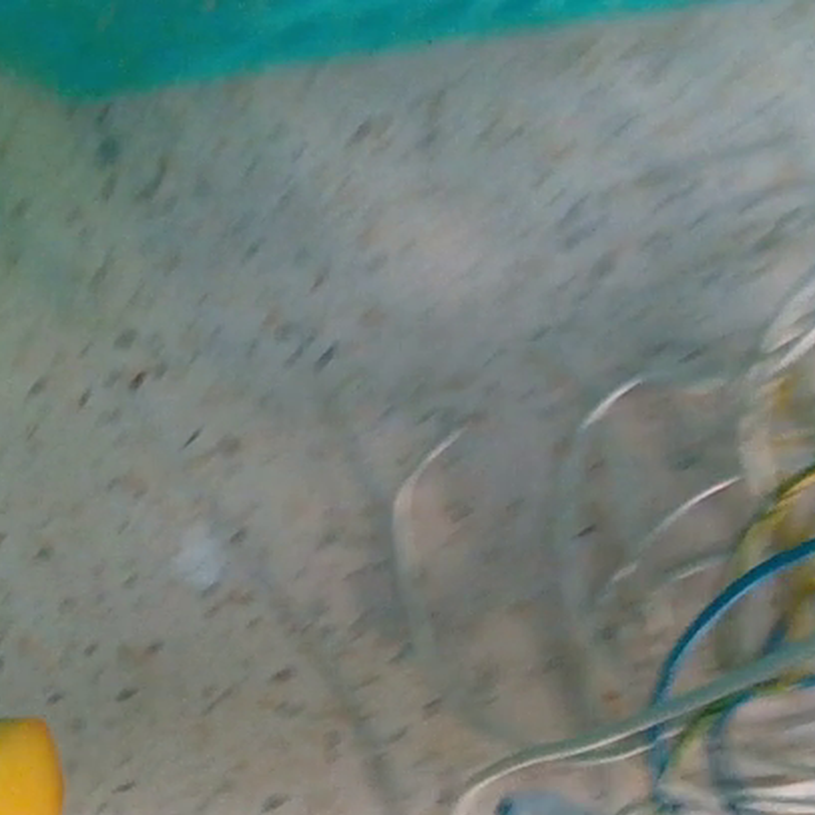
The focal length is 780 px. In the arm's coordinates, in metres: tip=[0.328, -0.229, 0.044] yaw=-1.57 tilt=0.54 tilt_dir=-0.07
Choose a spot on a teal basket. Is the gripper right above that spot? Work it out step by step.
Teal basket: at (91, 49)
Spot straight below the gripper: (434, 703)
Gap right in the picture ≈ -0.058 m
Gap up in the picture ≈ 0.107 m
Picture right, in the arm's axes = (cos(yaw), sin(yaw)) = (cos(-1.57), sin(-1.57)) = (0.001, -1.000)
Picture up, in the arm's axes = (-sin(yaw), cos(yaw)) = (1.000, 0.001)
Move = gap right * picture right + gap up * picture up = -0.058 * (0.001, -1.000) + 0.107 * (1.000, 0.001) = (0.107, 0.058) m
Goal = tip + move = (0.328, -0.229) + (0.107, 0.058) = (0.435, -0.171) m
Distance to move = sqrt(0.107^2 + 0.058^2) = 0.122 m
Lined up (within 0.02 m)? 0.122 >= 0.02, so no
